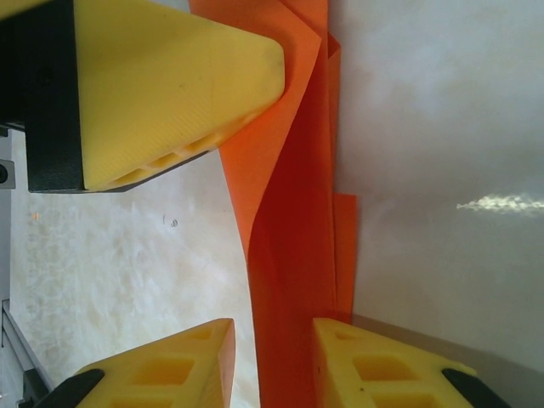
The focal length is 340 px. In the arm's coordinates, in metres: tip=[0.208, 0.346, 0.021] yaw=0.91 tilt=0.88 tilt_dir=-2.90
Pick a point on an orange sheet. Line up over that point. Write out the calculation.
Orange sheet: at (289, 213)
Spot straight below the gripper: (282, 331)
Error right in the picture ≈ 0.003 m
Error up in the picture ≈ 0.034 m
Picture right, in the arm's axes = (cos(yaw), sin(yaw)) = (cos(0.91), sin(0.91)) = (0.614, 0.790)
Picture up, in the arm's axes = (-sin(yaw), cos(yaw)) = (-0.790, 0.614)
Move = error right × picture right + error up × picture up = 0.003 × (0.614, 0.790) + 0.034 × (-0.790, 0.614) = (-0.025, 0.023) m
Goal = tip + move = (0.208, 0.346) + (-0.025, 0.023) = (0.183, 0.369) m
Distance to move = √((-0.025)² + 0.023²) = 0.034 m
Lined up before the move (within 0.02 m)? 0.034 ≥ 0.02, so no
